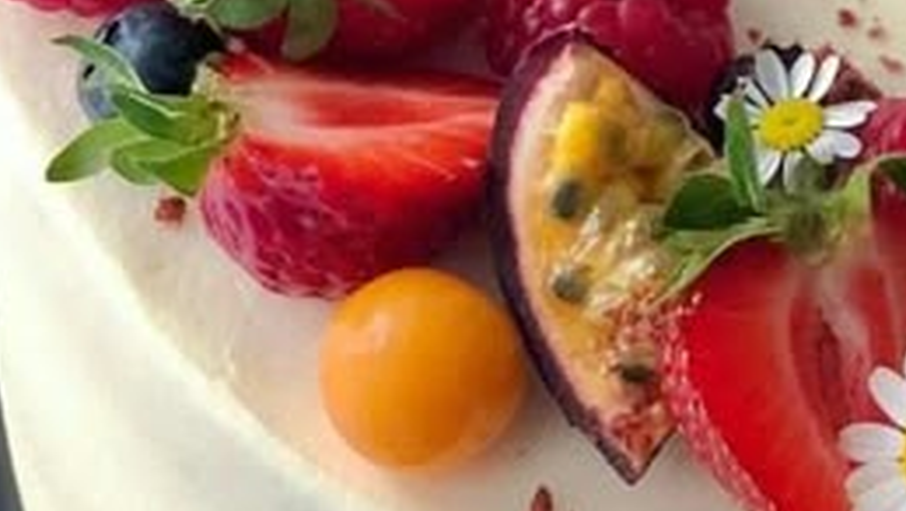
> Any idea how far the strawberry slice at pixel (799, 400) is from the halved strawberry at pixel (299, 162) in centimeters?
That's roughly 5.4 cm.
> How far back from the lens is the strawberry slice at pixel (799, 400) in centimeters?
Estimated at 50.1 cm.
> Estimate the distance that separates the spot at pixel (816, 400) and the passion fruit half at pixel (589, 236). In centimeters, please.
Estimated: 2.7 cm.
